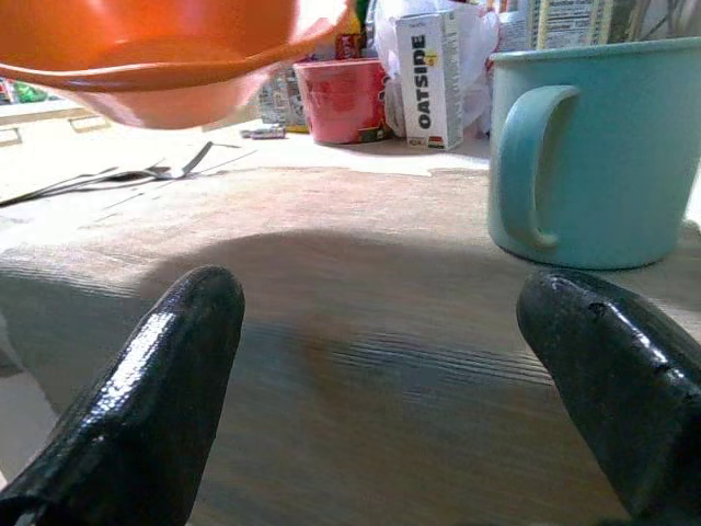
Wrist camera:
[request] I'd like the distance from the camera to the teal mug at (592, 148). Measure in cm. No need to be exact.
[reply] 14
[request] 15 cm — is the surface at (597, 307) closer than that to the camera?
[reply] yes
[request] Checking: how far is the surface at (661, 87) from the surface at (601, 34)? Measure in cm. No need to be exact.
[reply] 26
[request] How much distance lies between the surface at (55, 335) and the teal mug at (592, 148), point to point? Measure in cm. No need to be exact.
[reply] 23
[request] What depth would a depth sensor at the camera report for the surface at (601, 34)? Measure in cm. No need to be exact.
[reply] 33
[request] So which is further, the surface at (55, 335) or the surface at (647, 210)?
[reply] surface at (55, 335)
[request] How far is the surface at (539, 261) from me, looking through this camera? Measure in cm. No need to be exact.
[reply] 16
